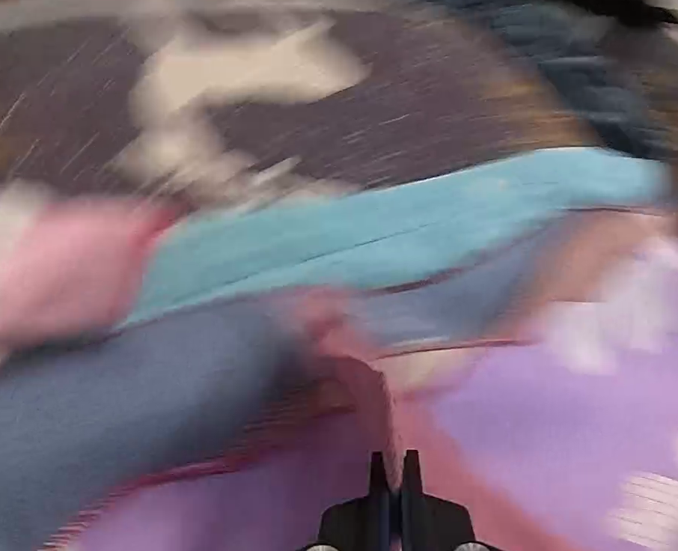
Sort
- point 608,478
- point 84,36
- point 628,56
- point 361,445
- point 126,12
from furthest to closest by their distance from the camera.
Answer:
point 628,56
point 126,12
point 84,36
point 608,478
point 361,445

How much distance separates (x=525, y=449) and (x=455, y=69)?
37.1cm

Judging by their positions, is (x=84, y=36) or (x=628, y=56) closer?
(x=84, y=36)

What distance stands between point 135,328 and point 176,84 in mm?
200

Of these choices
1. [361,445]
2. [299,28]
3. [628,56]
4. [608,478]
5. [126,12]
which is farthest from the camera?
[628,56]

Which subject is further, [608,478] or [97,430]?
[608,478]

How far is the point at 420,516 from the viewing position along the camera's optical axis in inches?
3.31

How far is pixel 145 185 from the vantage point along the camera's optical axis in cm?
21.5

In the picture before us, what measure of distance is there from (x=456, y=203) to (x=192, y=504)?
0.25 meters

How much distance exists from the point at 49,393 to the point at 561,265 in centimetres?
30.0

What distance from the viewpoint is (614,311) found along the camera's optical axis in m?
0.29

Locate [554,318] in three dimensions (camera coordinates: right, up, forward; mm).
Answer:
(136, -24, 269)

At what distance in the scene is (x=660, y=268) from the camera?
324 mm

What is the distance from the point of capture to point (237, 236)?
21.9cm

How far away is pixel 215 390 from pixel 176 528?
48 mm

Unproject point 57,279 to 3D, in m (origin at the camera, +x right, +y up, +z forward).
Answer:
(-0.086, 0.002, 0.123)

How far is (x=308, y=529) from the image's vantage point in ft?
0.43

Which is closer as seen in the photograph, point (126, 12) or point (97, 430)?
point (97, 430)

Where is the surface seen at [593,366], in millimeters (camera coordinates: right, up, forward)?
(163, -55, 261)

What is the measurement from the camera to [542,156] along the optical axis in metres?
0.36

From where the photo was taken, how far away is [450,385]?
0.666 feet

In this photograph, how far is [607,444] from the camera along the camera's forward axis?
0.709ft

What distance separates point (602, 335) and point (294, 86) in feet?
0.95
